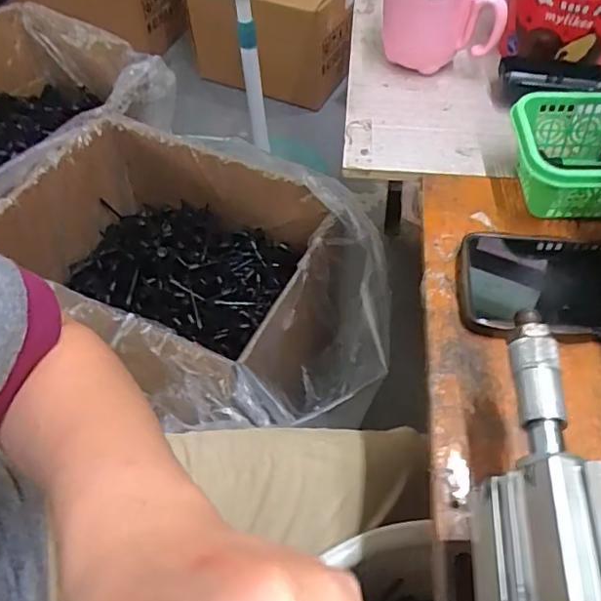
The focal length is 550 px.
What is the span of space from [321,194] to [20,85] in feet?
3.00

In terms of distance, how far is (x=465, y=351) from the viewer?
1.110ft

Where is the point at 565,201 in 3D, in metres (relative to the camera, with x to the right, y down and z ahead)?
(0.192, -0.072, 0.378)

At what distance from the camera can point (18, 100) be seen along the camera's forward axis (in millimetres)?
1164

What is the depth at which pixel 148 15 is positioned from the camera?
1649 millimetres

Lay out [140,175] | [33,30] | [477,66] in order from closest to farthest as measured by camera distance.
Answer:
[477,66] < [140,175] < [33,30]

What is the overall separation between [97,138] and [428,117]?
2.045 feet

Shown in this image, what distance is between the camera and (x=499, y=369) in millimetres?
331

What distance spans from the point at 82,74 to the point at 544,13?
3.328ft

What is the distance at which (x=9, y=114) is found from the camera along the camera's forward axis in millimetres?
1136

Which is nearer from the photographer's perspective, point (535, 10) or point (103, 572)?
point (103, 572)

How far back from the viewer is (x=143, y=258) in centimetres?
92.5

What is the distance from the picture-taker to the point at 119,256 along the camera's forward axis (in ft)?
3.12

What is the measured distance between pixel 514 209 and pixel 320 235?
1.228ft

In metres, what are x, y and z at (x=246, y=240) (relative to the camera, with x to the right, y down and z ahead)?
(-0.087, -0.102, 0.923)

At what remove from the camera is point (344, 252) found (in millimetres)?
765

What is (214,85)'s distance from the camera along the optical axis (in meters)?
1.74

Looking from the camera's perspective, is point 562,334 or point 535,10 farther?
point 535,10

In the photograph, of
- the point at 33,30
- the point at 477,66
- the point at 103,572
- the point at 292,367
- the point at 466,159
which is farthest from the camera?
the point at 33,30

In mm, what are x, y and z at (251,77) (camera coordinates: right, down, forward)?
(-107, -499, 1215)

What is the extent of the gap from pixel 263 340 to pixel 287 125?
1029 mm

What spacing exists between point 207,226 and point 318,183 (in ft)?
0.84

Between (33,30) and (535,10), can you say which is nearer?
(535,10)
